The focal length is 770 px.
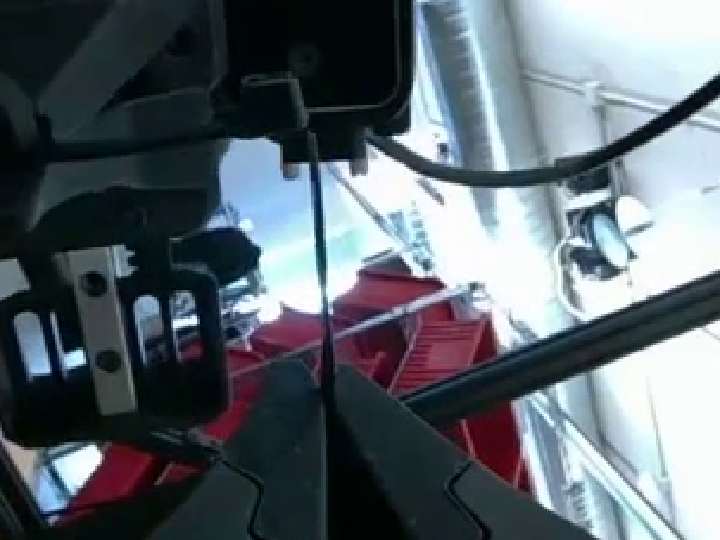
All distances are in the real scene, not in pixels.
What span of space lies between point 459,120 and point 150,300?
15.241 ft

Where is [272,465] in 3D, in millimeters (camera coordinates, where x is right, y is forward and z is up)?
(-8, 71, -18)

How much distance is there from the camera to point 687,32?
11.125 ft

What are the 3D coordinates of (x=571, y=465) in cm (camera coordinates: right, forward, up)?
(116.4, 452.7, -109.3)

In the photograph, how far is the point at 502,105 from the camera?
4686 mm

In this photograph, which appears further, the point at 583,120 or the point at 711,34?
the point at 583,120

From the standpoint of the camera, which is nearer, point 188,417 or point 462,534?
point 462,534

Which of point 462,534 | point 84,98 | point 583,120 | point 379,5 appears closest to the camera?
point 462,534

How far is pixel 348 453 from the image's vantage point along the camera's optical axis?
85mm

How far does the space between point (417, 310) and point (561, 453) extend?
7.496 feet

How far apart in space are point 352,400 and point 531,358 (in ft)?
2.21

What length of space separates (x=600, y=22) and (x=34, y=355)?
409.6cm

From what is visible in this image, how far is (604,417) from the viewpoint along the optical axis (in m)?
4.84

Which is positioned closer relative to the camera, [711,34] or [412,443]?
[412,443]

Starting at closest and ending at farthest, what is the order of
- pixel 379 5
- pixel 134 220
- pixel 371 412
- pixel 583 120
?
1. pixel 371 412
2. pixel 134 220
3. pixel 379 5
4. pixel 583 120

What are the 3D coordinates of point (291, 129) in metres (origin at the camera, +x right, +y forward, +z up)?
(-0.018, 0.191, 0.035)

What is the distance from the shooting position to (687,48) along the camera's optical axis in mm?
3432

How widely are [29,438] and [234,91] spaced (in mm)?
104

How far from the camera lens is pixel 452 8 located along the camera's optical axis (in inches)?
176.33

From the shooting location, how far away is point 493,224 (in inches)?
178.92

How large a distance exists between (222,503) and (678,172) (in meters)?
4.00

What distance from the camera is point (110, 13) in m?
0.13

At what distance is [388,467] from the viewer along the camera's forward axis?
0.07m
